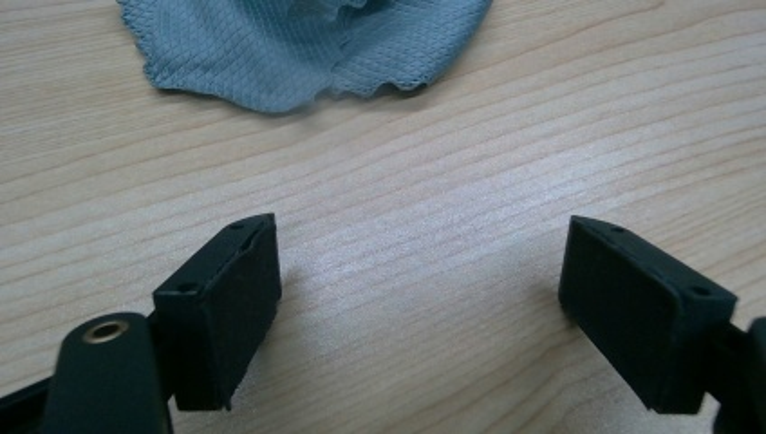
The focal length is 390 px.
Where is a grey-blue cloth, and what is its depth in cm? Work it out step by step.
Position in the image: (262, 53)
Edges: (145, 56), (456, 56)
Apparent size = 456 - 145 = 311 px
Real size ~ 11.1 cm
Depth = focal length * real size / apparent size = 390 * 11.1 / 311 = 13.9 cm
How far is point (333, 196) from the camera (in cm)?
11.8
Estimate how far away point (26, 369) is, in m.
0.094
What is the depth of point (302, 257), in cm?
10.8
